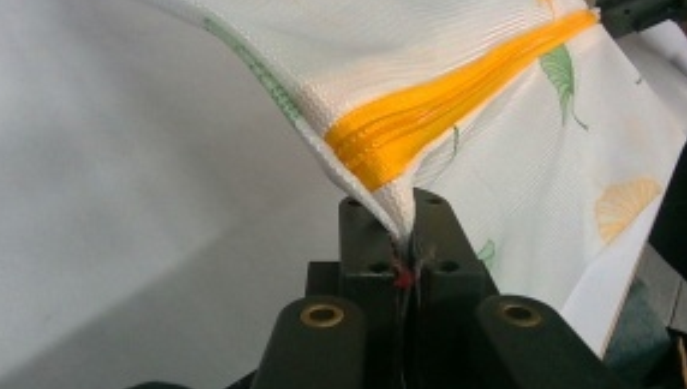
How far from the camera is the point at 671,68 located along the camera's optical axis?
416mm

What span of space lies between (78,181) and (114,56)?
4.0cm

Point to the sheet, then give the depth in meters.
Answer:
[13,193], 0.114 meters

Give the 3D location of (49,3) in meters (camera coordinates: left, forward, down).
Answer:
(0.077, 0.138, -0.050)

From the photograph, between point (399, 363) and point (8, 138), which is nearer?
point (399, 363)

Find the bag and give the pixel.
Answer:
(409, 34)

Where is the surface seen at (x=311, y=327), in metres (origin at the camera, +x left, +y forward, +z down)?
(0.004, 0.070, 0.018)

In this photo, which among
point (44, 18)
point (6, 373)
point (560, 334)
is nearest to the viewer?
point (560, 334)

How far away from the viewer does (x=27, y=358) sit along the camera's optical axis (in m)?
0.102

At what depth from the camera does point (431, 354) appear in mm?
79

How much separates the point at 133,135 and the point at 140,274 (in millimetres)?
39

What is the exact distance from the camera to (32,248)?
11.2cm

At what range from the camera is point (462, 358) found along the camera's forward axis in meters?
0.079

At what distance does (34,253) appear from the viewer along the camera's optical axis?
112 mm

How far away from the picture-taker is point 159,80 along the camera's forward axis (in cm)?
14.7

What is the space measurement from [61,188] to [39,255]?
0.017 m

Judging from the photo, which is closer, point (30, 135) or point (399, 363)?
point (399, 363)

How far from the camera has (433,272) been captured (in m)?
0.079

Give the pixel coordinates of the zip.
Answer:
(445, 104)

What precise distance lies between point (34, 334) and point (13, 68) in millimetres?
64
